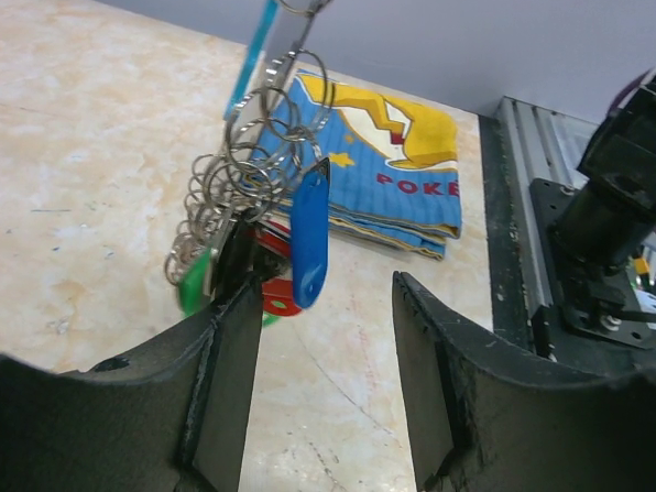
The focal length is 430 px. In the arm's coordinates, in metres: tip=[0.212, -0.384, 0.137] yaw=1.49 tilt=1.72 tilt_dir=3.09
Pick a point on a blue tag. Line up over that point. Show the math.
Blue tag: pixel (310, 199)
Where the gripper would land: (292, 435)
Error right in the picture: about -0.010 m (measured in the arm's xy plane; from this camera angle, the point appears right of the landing spot)
Error up in the picture: about -0.004 m
Picture right, in the arm's axes = (cos(yaw), sin(yaw)) = (cos(1.49), sin(1.49)) = (0.081, 0.997)
Picture up, in the arm's axes = (-sin(yaw), cos(yaw)) = (-0.997, 0.081)
Move = error right * picture right + error up * picture up = -0.010 * (0.081, 0.997) + (-0.004) * (-0.997, 0.081) = (0.003, -0.010) m
Goal = tip + move = (0.212, -0.384) + (0.003, -0.010) = (0.215, -0.394) m
Length of the move = sqrt(0.003^2 + (-0.010)^2) = 0.010 m
Already lined up (within 0.02 m)? 0.010 < 0.02, so yes
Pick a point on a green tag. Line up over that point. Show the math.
Green tag: pixel (190, 296)
Where the gripper would land: (292, 435)
Error right in the picture: about -0.042 m
Error up in the picture: about -0.016 m (measured in the arm's xy plane; from this camera angle, the point appears above the landing spot)
Picture right, in the arm's axes = (cos(yaw), sin(yaw)) = (cos(1.49), sin(1.49)) = (0.081, 0.997)
Picture up, in the arm's axes = (-sin(yaw), cos(yaw)) = (-0.997, 0.081)
Move = error right * picture right + error up * picture up = -0.042 * (0.081, 0.997) + (-0.016) * (-0.997, 0.081) = (0.013, -0.043) m
Goal = tip + move = (0.212, -0.384) + (0.013, -0.043) = (0.225, -0.427) m
Length of the move = sqrt(0.013^2 + (-0.043)^2) = 0.045 m
Already lined up (within 0.02 m)? 0.045 >= 0.02, so no
